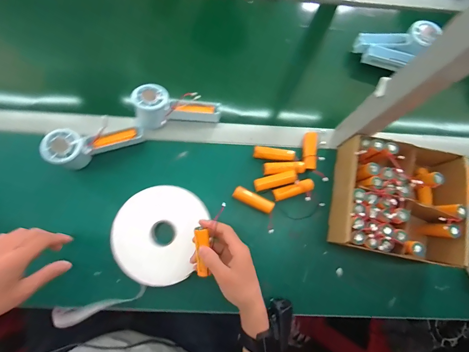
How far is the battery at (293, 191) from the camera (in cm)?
46.0
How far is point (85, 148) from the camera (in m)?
0.425
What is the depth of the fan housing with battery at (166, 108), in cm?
46.9
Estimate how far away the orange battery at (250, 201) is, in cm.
45.6
